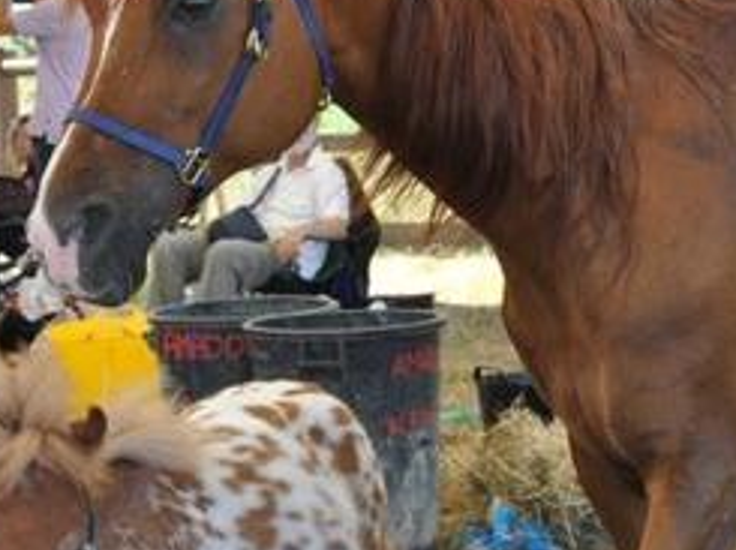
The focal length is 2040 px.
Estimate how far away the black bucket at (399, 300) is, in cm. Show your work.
Endpoints: (370, 302), (436, 302)
Actual size ~ 24.0 cm
Apparent size = 436 - 370 = 66 px
Distance from the camera = focal length * actual size / apparent size = 2040 * 24.0 / 66 = 741.8 cm
